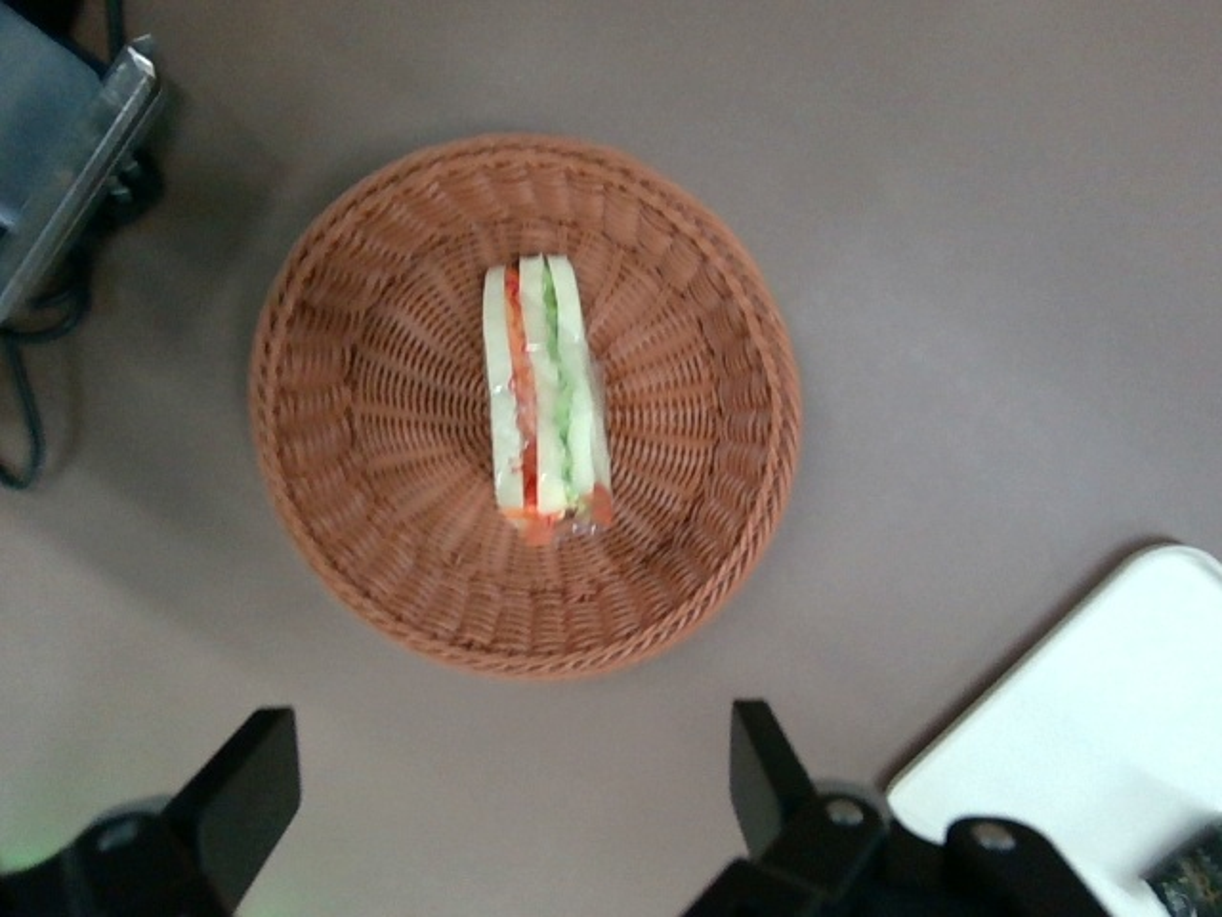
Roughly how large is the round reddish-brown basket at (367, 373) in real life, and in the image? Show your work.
Physical size ≈ 29.1 cm
Edges: (252, 406), (799, 406)
Size in pixels = 799 - 252 = 547 px
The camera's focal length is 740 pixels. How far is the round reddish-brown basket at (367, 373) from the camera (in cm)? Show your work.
Distance = focal length * physical size / size in pixels = 740 * 29.1 / 547 = 39.4 cm
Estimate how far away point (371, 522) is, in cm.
44.8
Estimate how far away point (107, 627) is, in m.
0.495
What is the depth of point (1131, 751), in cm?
48.0
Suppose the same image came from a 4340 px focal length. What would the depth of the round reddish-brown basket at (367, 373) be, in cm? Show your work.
Distance = focal length * physical size / size in pixels = 4340 * 29.1 / 547 = 230.9 cm
